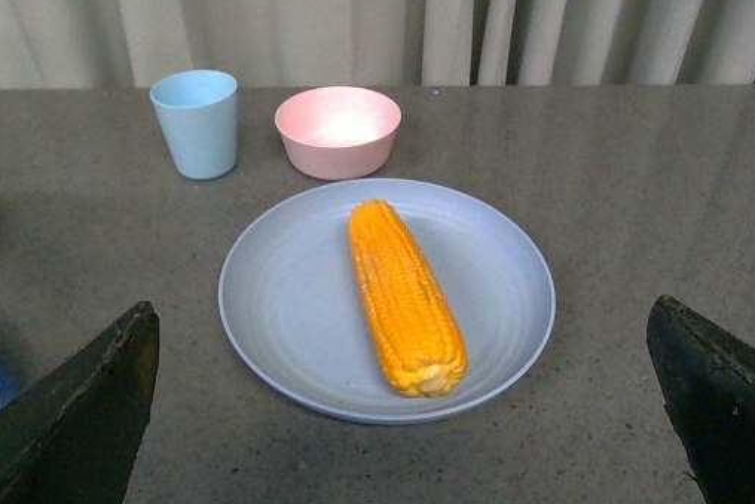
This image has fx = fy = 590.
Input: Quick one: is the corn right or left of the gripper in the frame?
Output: right
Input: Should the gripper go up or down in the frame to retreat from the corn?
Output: up
